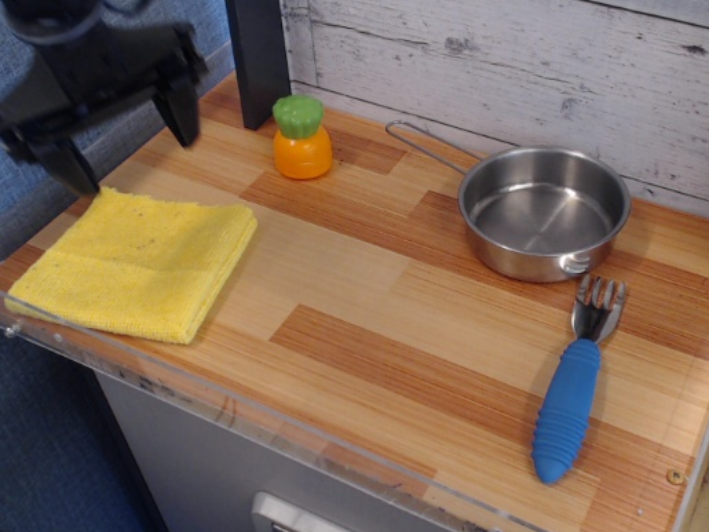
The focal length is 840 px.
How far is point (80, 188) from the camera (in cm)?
41.7
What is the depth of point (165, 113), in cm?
44.3
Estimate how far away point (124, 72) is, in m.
0.381
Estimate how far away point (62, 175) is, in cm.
40.1
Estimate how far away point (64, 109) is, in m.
0.376
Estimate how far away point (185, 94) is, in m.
0.411
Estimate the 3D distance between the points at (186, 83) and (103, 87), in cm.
4.0
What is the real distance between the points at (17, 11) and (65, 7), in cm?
1.9
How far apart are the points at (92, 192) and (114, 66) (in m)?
0.078
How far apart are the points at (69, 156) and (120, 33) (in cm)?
6.3
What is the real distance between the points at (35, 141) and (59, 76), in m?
0.040
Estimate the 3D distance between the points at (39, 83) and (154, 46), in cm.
5.4
